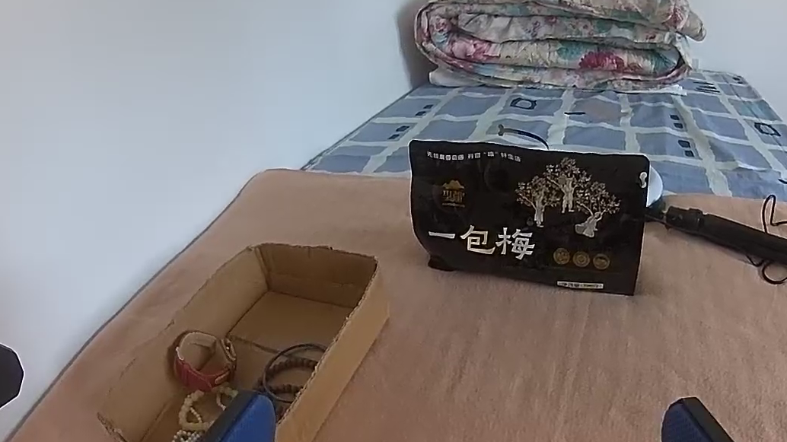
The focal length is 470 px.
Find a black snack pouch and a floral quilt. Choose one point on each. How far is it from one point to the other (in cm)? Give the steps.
Black snack pouch: at (534, 214), depth ≈ 45.1 cm
Floral quilt: at (551, 26), depth ≈ 107.6 cm
Gap in the image plane ≈ 57.0 cm
Depth gap = 107.6 − 45.1 = 62.5 cm
Distance = √(gap in the image plane² + depth gap²) = √(57.0² + 62.5²) = 84.6 cm
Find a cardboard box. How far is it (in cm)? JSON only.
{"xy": [276, 297], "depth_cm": 48.5}
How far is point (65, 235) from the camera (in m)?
0.412
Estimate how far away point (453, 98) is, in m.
1.141
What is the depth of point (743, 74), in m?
1.359
